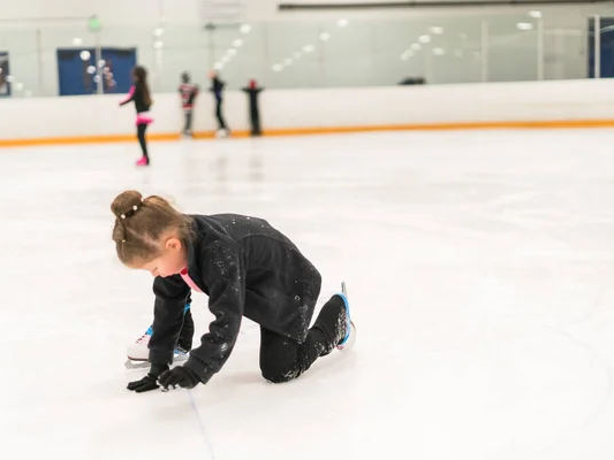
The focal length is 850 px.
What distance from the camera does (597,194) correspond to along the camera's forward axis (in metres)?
6.05

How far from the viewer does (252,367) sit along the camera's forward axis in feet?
7.85

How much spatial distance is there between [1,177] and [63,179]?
85cm

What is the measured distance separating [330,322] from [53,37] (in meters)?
13.4

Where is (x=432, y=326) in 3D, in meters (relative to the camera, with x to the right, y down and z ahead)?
(0.41, 0.31, 2.77)

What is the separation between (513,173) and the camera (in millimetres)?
7707

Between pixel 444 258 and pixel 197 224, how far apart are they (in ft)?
6.79

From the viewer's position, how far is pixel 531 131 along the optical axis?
14.2m

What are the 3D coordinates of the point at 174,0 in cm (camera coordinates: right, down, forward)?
(-255, -442, 1641)

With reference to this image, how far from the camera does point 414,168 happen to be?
27.8 ft

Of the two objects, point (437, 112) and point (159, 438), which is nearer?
point (159, 438)

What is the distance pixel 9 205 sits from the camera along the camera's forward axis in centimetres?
633

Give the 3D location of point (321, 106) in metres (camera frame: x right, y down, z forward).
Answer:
(0.27, -2.23, 15.40)

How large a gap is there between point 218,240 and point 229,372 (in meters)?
0.49

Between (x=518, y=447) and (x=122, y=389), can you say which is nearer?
(x=518, y=447)

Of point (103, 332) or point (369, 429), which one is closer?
point (369, 429)

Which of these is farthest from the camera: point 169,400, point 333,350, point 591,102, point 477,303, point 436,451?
point 591,102

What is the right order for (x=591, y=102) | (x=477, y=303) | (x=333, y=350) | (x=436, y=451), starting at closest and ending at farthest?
(x=436, y=451) → (x=333, y=350) → (x=477, y=303) → (x=591, y=102)

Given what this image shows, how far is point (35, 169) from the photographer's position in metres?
9.58

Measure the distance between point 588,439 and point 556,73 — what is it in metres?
14.4

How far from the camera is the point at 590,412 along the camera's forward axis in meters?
1.97

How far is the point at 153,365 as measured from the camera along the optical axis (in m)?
2.20

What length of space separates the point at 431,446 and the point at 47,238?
3437 millimetres
